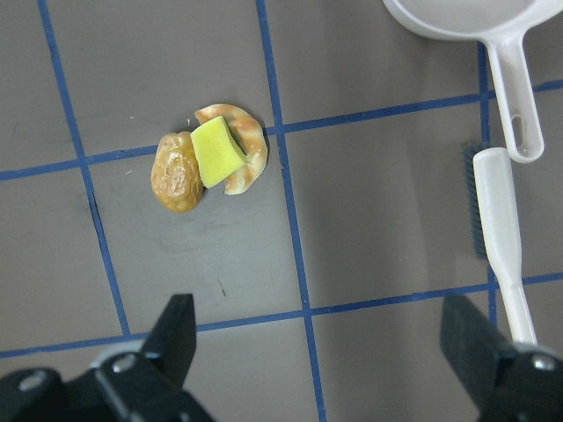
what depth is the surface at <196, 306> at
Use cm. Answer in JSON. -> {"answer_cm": 51.0}
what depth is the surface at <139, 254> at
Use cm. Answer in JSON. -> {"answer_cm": 49.9}
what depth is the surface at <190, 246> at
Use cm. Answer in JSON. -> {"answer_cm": 49.9}
